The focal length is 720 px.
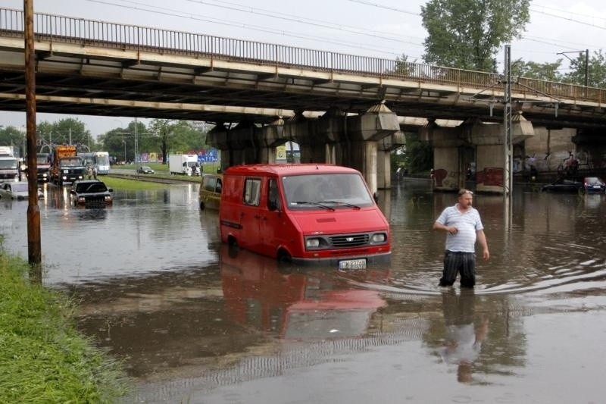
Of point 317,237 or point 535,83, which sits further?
point 535,83

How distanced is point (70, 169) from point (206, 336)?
63.5m

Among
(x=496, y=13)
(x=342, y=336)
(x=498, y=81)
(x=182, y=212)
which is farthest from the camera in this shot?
(x=496, y=13)

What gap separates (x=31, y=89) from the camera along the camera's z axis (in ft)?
45.5

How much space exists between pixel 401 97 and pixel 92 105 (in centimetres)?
1897

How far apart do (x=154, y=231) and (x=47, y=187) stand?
46234 millimetres

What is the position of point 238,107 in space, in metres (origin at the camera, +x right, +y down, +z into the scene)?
(-4.65, -6.80, 51.78)

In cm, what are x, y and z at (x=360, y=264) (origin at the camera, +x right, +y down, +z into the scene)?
(110, 118, 1373)

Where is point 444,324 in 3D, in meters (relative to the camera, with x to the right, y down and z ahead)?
(1.79, 1.54, 9.11)

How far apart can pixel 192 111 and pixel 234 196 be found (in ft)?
111

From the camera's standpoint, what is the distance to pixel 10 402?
197 inches

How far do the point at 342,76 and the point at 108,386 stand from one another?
32397 millimetres

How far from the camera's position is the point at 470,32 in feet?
243

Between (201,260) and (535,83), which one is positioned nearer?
(201,260)

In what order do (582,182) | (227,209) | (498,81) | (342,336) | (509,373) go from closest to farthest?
1. (509,373)
2. (342,336)
3. (227,209)
4. (498,81)
5. (582,182)

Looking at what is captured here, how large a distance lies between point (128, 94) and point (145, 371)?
31.7 meters

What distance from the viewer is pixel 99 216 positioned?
29.7 metres

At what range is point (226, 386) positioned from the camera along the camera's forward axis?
6.43 metres

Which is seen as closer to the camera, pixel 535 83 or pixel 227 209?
pixel 227 209

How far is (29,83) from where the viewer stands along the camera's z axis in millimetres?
13781

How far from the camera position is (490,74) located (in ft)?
150

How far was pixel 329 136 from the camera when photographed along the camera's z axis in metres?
45.6

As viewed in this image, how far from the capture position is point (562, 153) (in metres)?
73.7
